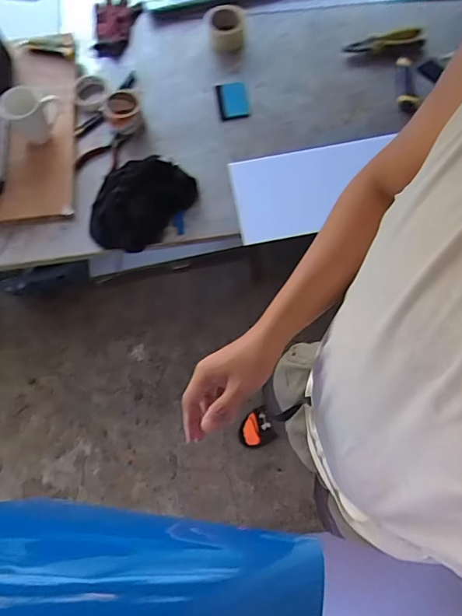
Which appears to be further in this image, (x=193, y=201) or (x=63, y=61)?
(x=63, y=61)

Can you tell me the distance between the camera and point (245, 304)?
5.597 ft

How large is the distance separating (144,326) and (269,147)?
88.1 cm

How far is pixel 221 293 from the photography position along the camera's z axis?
5.681 ft

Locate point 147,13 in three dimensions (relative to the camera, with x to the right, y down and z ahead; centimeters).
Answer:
(-20.9, -73.7, 116.7)

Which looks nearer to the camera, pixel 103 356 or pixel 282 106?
pixel 282 106

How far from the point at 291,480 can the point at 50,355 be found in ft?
3.260

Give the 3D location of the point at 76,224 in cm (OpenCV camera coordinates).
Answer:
(-32.9, -17.8, 99.1)

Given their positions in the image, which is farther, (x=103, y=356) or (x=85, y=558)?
(x=103, y=356)

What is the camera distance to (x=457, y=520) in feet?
1.097

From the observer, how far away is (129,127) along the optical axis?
104.8cm

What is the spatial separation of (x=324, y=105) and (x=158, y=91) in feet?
1.266

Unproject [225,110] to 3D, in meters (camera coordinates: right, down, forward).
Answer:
(-0.014, -0.459, 1.083)

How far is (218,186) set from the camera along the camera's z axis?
39.41 inches

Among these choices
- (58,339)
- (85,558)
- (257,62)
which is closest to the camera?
(85,558)

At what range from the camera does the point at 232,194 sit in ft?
3.267

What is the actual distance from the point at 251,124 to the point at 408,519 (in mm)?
892

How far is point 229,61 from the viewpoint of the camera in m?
1.141

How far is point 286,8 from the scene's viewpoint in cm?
116.0

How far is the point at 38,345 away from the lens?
5.756 ft

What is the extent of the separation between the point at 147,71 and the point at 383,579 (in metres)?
1.309

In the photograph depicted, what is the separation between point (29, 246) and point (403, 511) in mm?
869

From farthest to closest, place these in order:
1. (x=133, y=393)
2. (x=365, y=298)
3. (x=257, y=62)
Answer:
(x=133, y=393) → (x=257, y=62) → (x=365, y=298)
